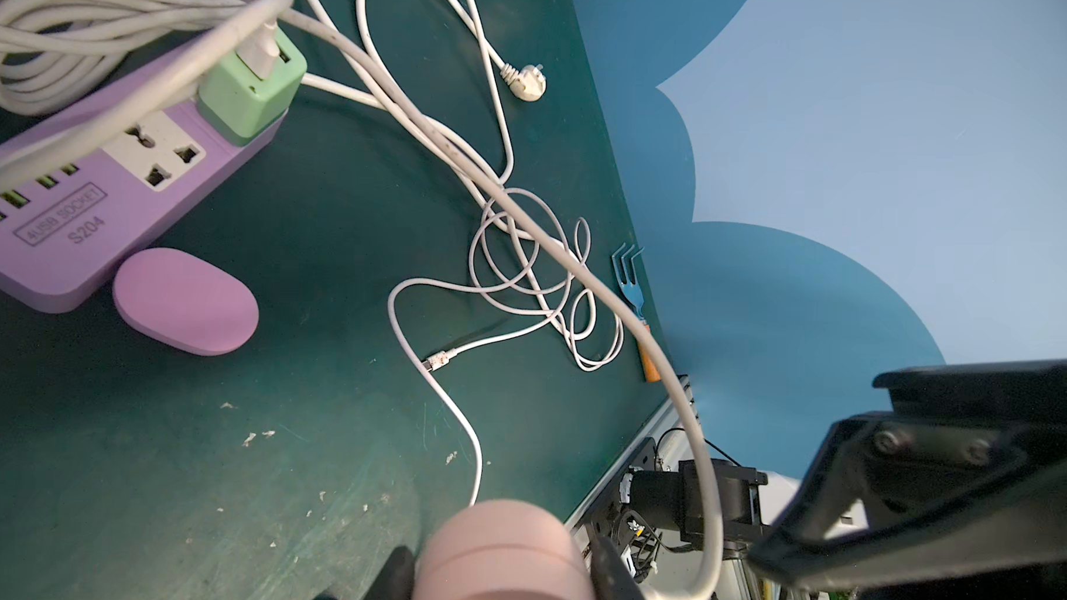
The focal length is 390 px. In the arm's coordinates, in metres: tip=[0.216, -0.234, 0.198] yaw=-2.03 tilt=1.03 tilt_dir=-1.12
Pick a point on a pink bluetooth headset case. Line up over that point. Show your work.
Pink bluetooth headset case: pixel (502, 567)
Spot straight below the gripper: (497, 551)
Offset right in the image: about -0.016 m
Offset up in the image: about 0.002 m
Image right, in the arm's axes = (cos(yaw), sin(yaw)) = (cos(-2.03), sin(-2.03)) = (-0.443, -0.896)
Image up, in the arm's axes = (-sin(yaw), cos(yaw)) = (0.896, -0.443)
Move = offset right * image right + offset up * image up = -0.016 * (-0.443, -0.896) + 0.002 * (0.896, -0.443) = (0.009, 0.013) m
Goal = tip + move = (0.216, -0.234) + (0.009, 0.013) = (0.225, -0.221) m
Distance to move = sqrt(0.009^2 + 0.013^2) = 0.016 m
Lined up before moving (within 0.02 m)? 0.016 < 0.02, so yes
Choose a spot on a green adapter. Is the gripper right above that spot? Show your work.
Green adapter: pixel (250, 88)
Spot straight below the gripper: (497, 551)
Offset right in the image: about -0.050 m
Offset up in the image: about 0.173 m
Image right, in the arm's axes = (cos(yaw), sin(yaw)) = (cos(-2.03), sin(-2.03)) = (-0.443, -0.896)
Image up, in the arm's axes = (-sin(yaw), cos(yaw)) = (0.896, -0.443)
Move = offset right * image right + offset up * image up = -0.050 * (-0.443, -0.896) + 0.173 * (0.896, -0.443) = (0.177, -0.032) m
Goal = tip + move = (0.216, -0.234) + (0.177, -0.032) = (0.393, -0.266) m
Distance to move = sqrt(0.177^2 + (-0.032)^2) = 0.180 m
Lined up (within 0.02 m)? 0.180 >= 0.02, so no
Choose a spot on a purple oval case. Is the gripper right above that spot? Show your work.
Purple oval case: pixel (186, 302)
Spot straight below the gripper: (497, 551)
Offset right in the image: about -0.051 m
Offset up in the image: about 0.086 m
Image right, in the arm's axes = (cos(yaw), sin(yaw)) = (cos(-2.03), sin(-2.03)) = (-0.443, -0.896)
Image up, in the arm's axes = (-sin(yaw), cos(yaw)) = (0.896, -0.443)
Move = offset right * image right + offset up * image up = -0.051 * (-0.443, -0.896) + 0.086 * (0.896, -0.443) = (0.100, 0.008) m
Goal = tip + move = (0.216, -0.234) + (0.100, 0.008) = (0.316, -0.226) m
Distance to move = sqrt(0.100^2 + 0.008^2) = 0.100 m
Lined up (within 0.02 m)? 0.100 >= 0.02, so no
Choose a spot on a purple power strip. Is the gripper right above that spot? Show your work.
Purple power strip: pixel (82, 201)
Spot straight below the gripper: (497, 551)
Offset right in the image: about -0.093 m
Offset up in the image: about 0.116 m
Image right, in the arm's axes = (cos(yaw), sin(yaw)) = (cos(-2.03), sin(-2.03)) = (-0.443, -0.896)
Image up, in the arm's axes = (-sin(yaw), cos(yaw)) = (0.896, -0.443)
Move = offset right * image right + offset up * image up = -0.093 * (-0.443, -0.896) + 0.116 * (0.896, -0.443) = (0.145, 0.032) m
Goal = tip + move = (0.216, -0.234) + (0.145, 0.032) = (0.361, -0.202) m
Distance to move = sqrt(0.145^2 + 0.032^2) = 0.148 m
Lined up (within 0.02 m)? 0.148 >= 0.02, so no
